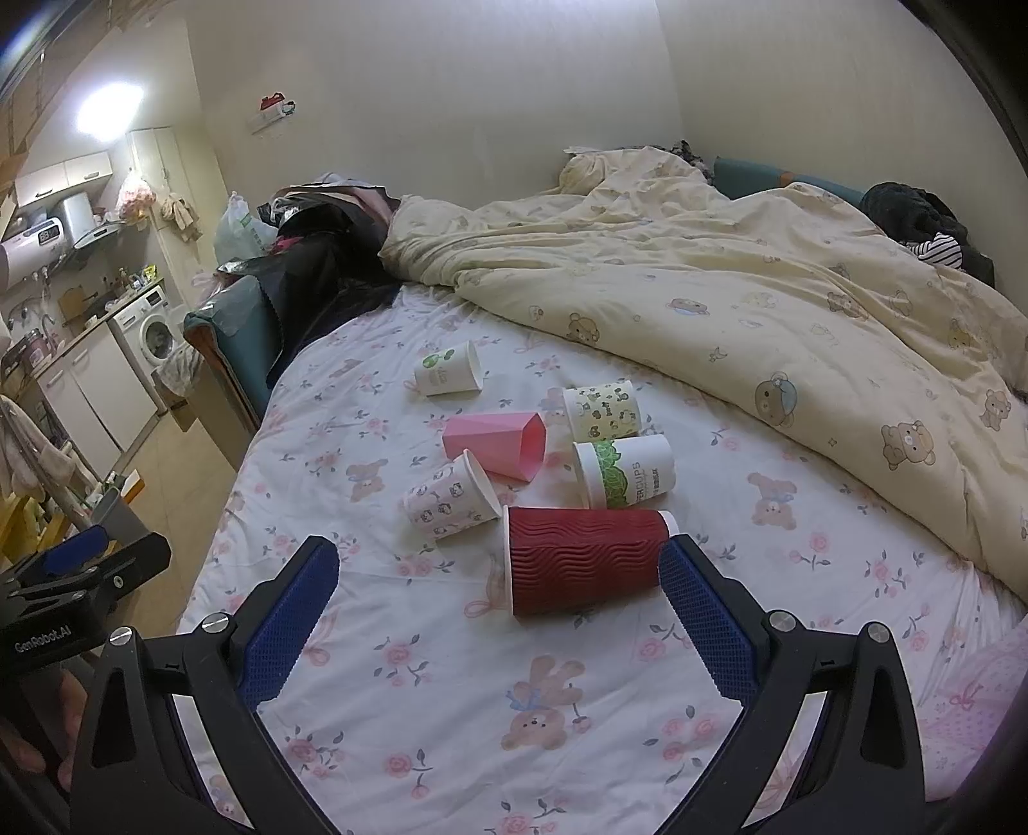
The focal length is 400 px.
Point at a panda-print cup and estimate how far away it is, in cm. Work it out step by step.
Location: (458, 500)
Edge pixels: (434, 473), (465, 529)
Size in pixels = √((465 − 434)² + (529 − 473)²) = 64 px
True size ≈ 5.5 cm
Distance = focal length × true size ÷ size in pixels = 400 × 5.5 ÷ 64 = 34.4 cm
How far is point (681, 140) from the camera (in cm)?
119.0
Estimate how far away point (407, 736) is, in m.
0.21
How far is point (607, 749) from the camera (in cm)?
18.6
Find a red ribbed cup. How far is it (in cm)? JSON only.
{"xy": [565, 557], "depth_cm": 25.0}
